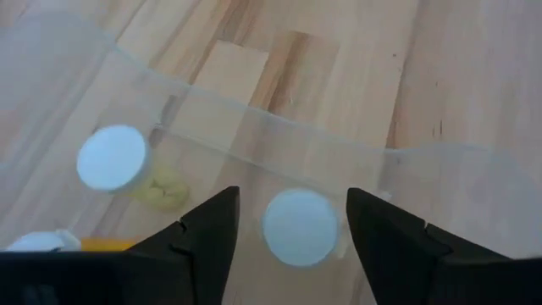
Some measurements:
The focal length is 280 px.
**how far away is the white cap at pixel column 298, row 228 from the camera in this shot
Report lengths in centimeters.**
9.6

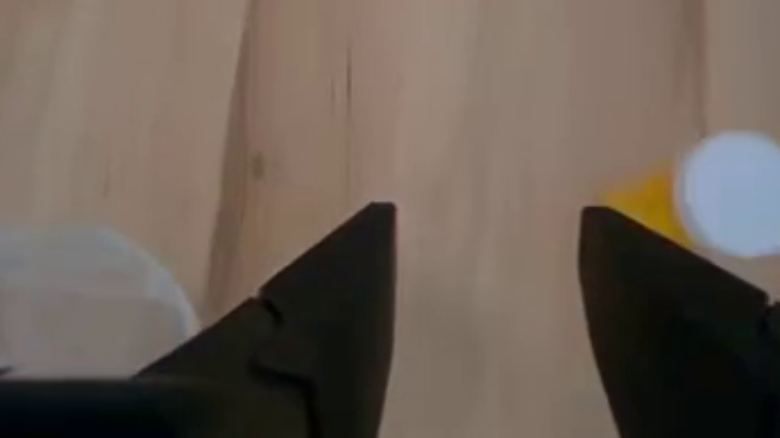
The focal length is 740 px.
**how far away is the white-capped bottle at pixel column 715, row 196 from the camera in this shot
Report lengths in centimeters.**
15.0

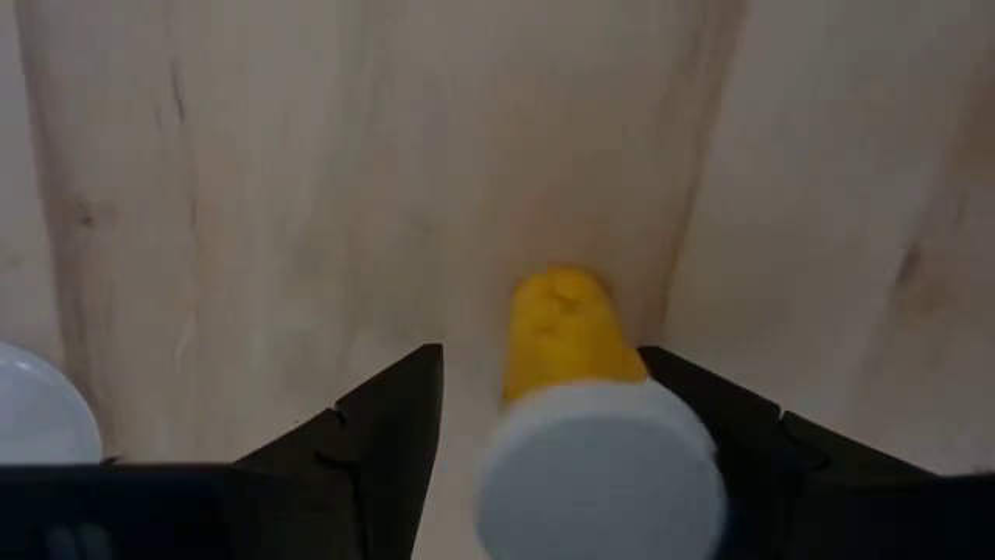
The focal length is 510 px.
**how far away is the white cap at pixel column 599, row 473 from the camera in this shot
Report lengths in centimeters.**
5.3

